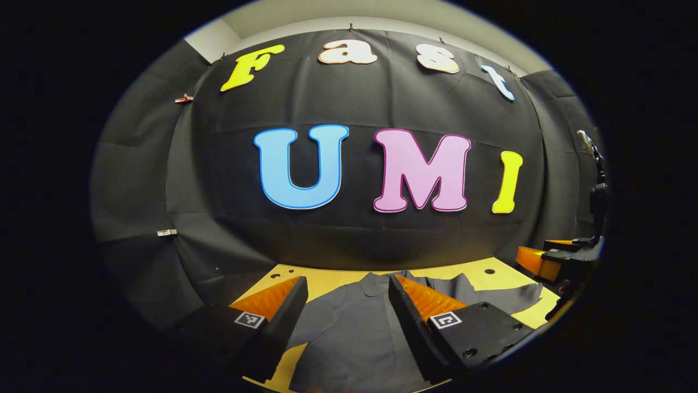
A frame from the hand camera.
real distance the dark grey short-sleeved shirt at (354, 327) to the yellow table at (327, 277):
298 millimetres.
the dark grey short-sleeved shirt at (354, 327) observed depth:
354 millimetres.
closer to viewer the surface at (476, 188) vs the yellow table at (327, 277):
The surface at (476, 188).
the surface at (428, 89) observed depth:
460 millimetres.
the surface at (469, 228) depth value:
572 millimetres.
the surface at (432, 256) z-depth:
621 millimetres.
depth at the surface at (237, 215):
614 millimetres.
